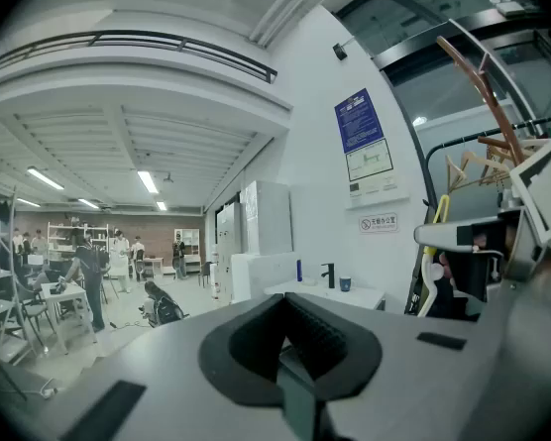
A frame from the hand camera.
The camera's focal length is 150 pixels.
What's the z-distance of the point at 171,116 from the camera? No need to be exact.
1.4 m
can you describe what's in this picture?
a fisheye view past a dark gripper shows a white-walled room with people around tables on the left, a sink and posters in the middle, and a rack with hangers on the right.
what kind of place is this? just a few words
a large indoor workshop or lab
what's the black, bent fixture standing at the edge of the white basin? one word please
faucet
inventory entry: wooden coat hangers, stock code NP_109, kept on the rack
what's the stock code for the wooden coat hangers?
the stock code for the wooden coat hangers is NP_109.
